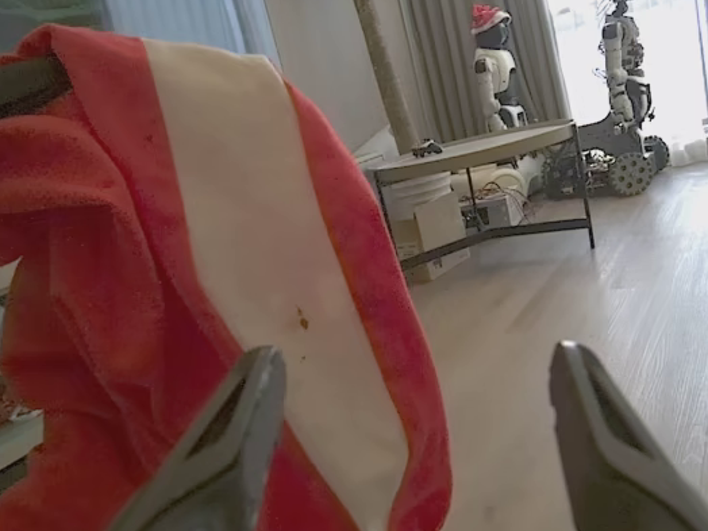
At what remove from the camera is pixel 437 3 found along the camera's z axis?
3.866m

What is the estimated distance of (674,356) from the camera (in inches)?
53.93

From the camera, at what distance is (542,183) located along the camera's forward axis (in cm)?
357.6

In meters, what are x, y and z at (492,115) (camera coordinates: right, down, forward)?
(0.721, -0.777, 3.419)

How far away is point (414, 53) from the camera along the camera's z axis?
3.957m

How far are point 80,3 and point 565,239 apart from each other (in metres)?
1.847

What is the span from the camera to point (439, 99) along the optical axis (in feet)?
13.091

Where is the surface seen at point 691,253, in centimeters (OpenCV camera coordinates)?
(105.3, -3.7, 201.0)

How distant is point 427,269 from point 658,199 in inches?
44.63

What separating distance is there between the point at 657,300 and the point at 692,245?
485 mm

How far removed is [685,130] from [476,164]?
6.316 feet

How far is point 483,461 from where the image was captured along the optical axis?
1199 millimetres

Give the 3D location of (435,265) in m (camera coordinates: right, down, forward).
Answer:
(0.321, 0.002, 2.588)

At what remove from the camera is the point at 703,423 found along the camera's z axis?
111.0cm

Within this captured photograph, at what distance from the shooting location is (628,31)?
307.3 centimetres

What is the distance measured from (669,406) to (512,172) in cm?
223.2

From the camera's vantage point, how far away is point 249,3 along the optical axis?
2688mm
